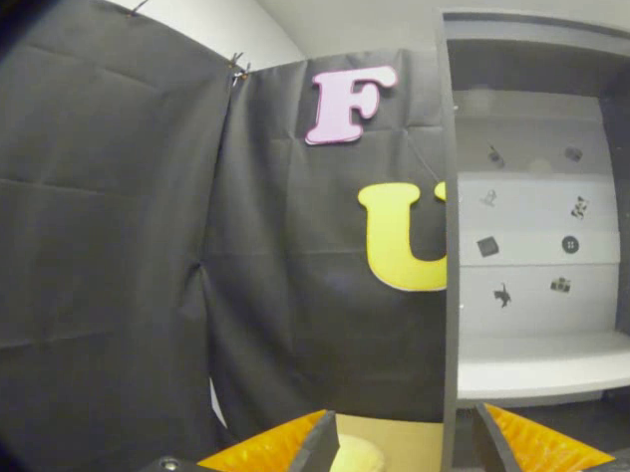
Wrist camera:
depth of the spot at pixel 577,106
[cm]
The camera is 48.0 cm from the spot at pixel 577,106.

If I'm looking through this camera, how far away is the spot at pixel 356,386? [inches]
Its depth is about 30.9 in.

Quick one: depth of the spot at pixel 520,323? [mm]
Looks like 516 mm.

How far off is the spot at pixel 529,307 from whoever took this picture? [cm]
The camera is 51.0 cm from the spot at pixel 529,307.

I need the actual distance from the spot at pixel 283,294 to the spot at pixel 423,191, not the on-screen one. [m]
I'd say 0.496 m.

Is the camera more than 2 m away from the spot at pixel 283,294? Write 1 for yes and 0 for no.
0

